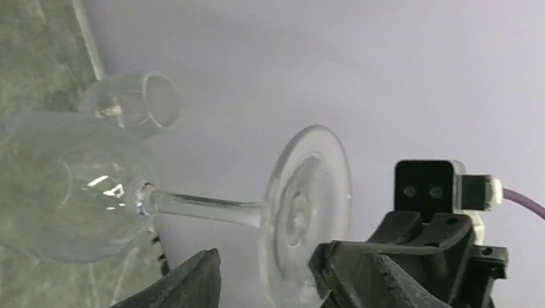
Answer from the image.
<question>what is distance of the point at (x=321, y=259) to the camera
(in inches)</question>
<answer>7.3 inches.</answer>
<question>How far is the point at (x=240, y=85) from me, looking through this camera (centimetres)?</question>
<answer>68.5 centimetres.</answer>
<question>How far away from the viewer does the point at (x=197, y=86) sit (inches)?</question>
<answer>27.9 inches.</answer>
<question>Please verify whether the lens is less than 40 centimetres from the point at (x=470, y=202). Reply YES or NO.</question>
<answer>YES.</answer>
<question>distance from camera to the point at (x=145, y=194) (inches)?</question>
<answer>8.4 inches.</answer>
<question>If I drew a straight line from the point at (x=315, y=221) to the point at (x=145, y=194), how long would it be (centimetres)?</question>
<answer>7.8 centimetres.</answer>
